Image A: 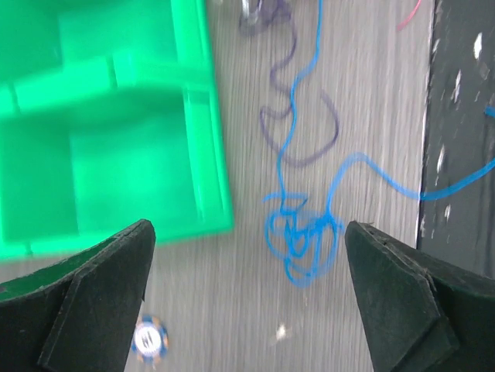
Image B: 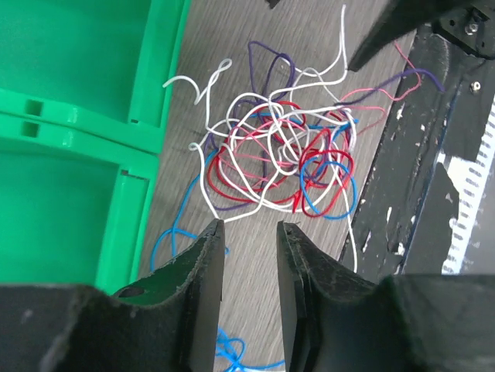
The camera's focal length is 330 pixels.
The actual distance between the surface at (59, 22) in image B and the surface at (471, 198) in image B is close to 37.7cm.
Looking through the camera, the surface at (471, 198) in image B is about 31.6cm away.
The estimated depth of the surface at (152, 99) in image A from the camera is 26.4cm.
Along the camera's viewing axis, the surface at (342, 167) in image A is 26.9cm out.
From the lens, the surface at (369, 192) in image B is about 29.0cm away.
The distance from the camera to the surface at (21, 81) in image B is 22.0cm.
